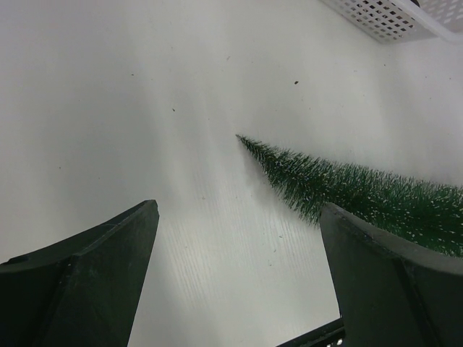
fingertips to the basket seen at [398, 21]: 13.7 inches
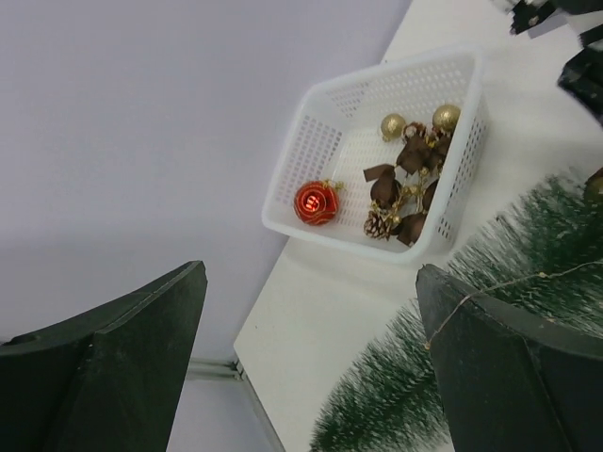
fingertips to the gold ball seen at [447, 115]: 16.3 inches
